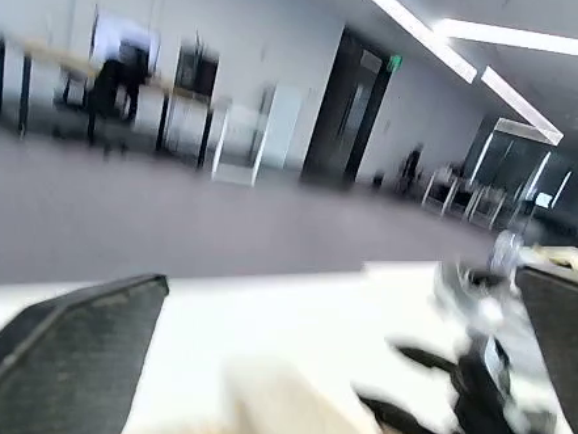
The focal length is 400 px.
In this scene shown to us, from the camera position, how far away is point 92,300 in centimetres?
7.0

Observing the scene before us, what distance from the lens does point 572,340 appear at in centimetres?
6.9

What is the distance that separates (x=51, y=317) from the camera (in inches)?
2.38

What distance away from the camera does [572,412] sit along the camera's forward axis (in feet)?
0.224

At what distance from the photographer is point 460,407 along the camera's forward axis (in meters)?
0.352

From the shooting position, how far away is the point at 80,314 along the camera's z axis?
0.065m

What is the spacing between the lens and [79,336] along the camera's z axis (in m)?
0.063

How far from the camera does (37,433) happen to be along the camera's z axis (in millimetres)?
52

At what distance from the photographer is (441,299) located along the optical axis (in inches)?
34.25
